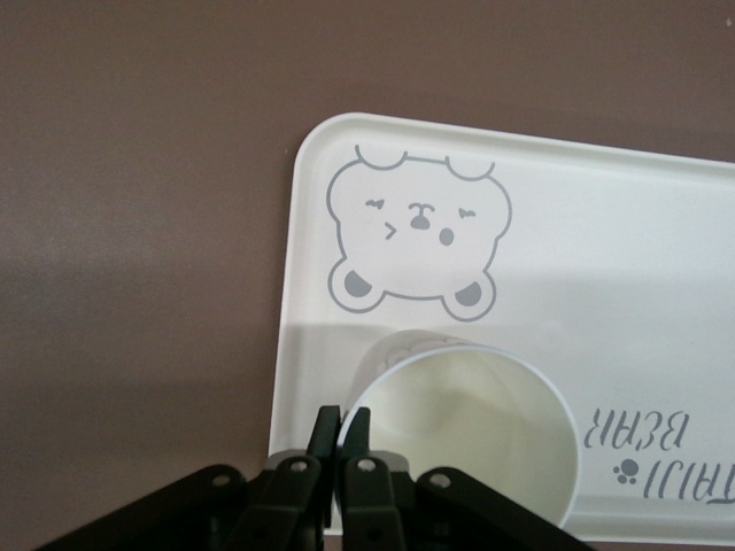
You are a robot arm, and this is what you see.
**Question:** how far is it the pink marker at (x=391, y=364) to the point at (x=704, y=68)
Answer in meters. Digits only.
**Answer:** Not visible.

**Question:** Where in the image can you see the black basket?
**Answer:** No black basket visible.

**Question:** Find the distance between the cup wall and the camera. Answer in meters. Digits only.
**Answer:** 0.210

